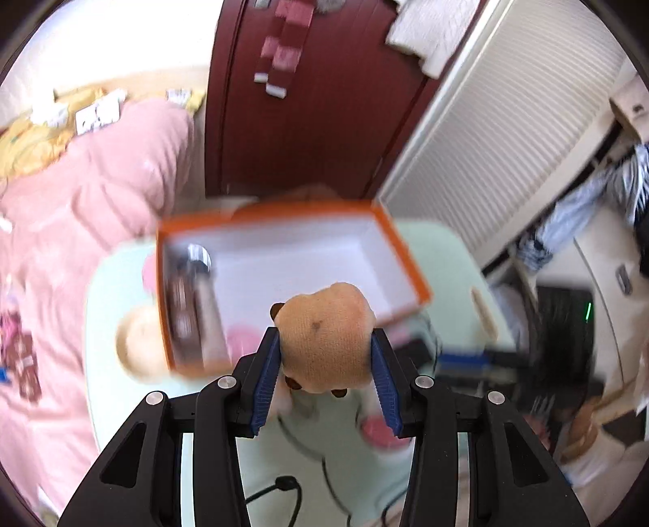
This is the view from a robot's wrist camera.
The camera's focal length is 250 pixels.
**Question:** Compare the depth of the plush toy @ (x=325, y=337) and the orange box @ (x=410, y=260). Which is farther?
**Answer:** The orange box

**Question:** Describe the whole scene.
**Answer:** A black two-jaw gripper holds a small tan plush toy over a pale green table with an open, orange-rimmed box on it. A bed with pink bedding is on the left, and a dark red door is at the back. On the right, a person's hand is near a black device with a green light, with clothes and pale furniture behind.

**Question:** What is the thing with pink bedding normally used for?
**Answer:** It is a bed, used for sleeping.

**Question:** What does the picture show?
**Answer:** A black gripper holds a small tan plush toy above an open orange-rimmed box on a pale green table in a bedroom.

